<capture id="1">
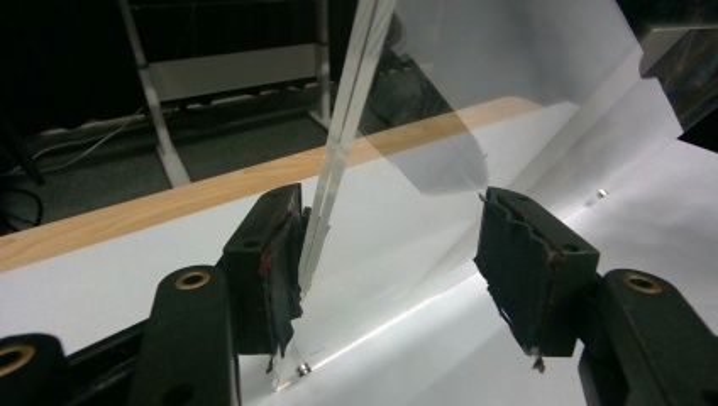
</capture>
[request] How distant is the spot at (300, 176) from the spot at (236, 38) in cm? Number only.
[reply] 170.3
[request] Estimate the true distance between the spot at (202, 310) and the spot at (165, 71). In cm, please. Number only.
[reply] 166.0
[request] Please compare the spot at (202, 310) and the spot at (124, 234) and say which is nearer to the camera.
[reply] spot at (202, 310)
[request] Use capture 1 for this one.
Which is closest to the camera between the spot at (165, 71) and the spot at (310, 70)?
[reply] spot at (165, 71)
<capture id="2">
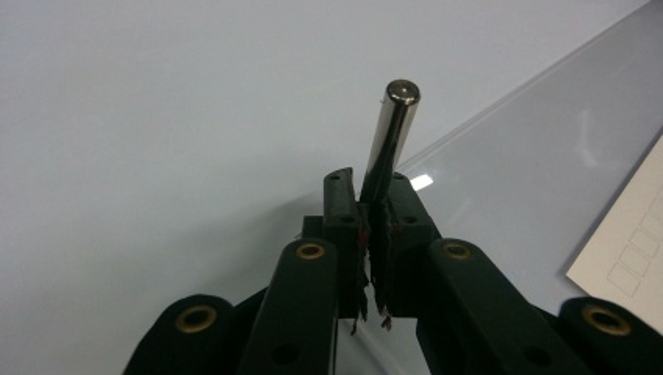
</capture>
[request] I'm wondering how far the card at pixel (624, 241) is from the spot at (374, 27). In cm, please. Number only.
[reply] 15.2
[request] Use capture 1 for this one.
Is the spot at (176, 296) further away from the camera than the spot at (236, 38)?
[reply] No.
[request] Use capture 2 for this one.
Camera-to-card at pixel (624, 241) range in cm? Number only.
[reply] 12.7
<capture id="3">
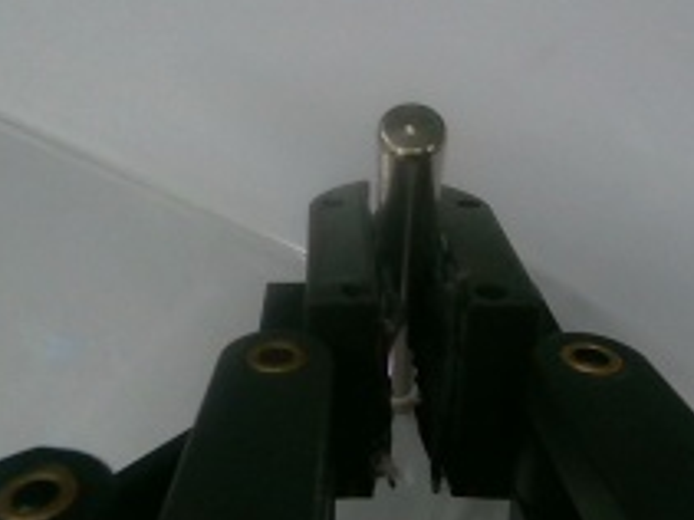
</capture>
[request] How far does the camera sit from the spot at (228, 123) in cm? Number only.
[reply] 15.7
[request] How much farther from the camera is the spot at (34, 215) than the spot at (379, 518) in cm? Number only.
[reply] 5.3
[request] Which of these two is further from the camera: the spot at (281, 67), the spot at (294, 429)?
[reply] spot at (281, 67)
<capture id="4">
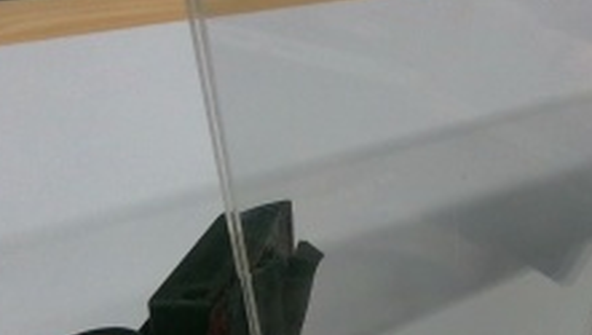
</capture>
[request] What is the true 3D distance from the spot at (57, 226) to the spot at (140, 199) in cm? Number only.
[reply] 3.4
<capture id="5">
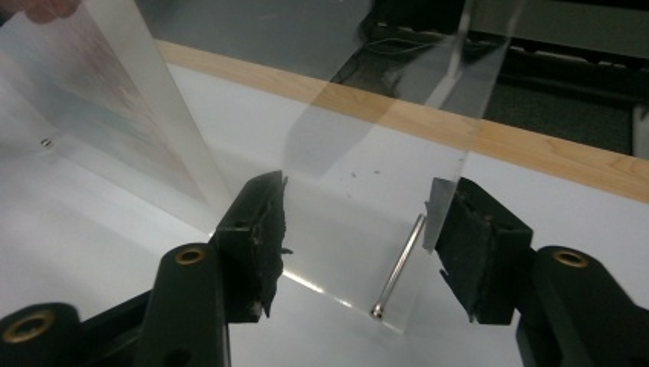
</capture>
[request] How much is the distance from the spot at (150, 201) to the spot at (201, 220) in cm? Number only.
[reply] 5.2
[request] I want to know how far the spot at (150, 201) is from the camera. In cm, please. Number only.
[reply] 25.3
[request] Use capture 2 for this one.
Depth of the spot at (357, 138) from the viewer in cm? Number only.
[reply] 14.2
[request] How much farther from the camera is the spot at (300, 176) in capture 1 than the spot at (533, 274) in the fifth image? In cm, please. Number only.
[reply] 31.5
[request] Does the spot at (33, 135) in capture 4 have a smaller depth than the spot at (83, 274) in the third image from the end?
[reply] No.
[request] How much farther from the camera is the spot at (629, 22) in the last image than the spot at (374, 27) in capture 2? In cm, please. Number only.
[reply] 98.0
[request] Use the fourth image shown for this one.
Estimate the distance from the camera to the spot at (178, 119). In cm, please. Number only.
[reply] 30.7
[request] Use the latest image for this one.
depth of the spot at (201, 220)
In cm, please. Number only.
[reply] 23.4
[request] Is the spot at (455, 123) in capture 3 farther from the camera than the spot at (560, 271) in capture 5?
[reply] Yes.
